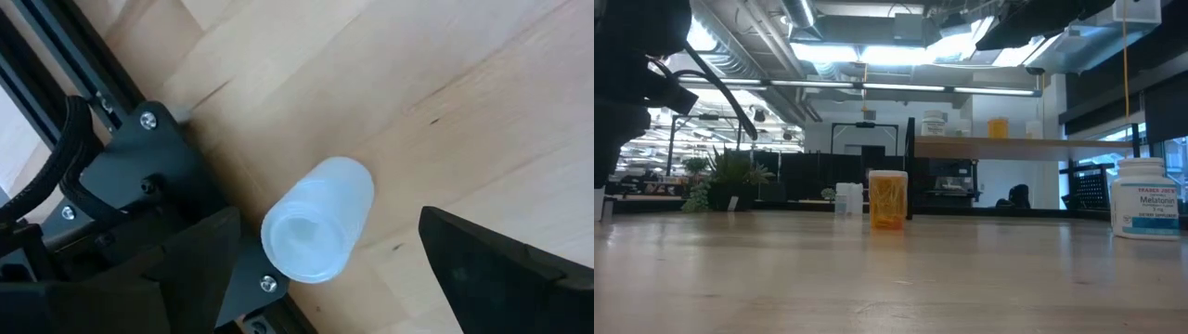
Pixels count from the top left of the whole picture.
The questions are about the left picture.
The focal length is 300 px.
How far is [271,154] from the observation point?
0.545 feet

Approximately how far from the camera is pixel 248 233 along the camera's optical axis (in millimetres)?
162

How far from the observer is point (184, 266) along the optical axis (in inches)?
2.80

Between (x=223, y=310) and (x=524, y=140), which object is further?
(x=223, y=310)

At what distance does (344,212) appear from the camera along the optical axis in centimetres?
10.4

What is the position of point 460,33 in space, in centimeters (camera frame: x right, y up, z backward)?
(6.4, 5.4, -11.9)

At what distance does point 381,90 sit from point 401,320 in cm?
12.5

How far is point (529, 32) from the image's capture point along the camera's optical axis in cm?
11.1

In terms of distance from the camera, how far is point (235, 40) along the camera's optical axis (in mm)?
155

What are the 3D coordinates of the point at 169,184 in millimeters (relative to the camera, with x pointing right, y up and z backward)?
(-72, -8, -165)

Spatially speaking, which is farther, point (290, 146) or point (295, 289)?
point (295, 289)

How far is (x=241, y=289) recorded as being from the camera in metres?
0.167

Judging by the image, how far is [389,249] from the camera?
15.6 cm

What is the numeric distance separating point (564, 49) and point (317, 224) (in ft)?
0.361

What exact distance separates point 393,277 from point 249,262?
7.8 cm

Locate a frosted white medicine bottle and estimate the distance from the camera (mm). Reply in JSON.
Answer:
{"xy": [315, 231], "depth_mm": 99}

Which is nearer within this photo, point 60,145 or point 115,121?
point 60,145

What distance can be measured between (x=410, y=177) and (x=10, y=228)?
153 mm
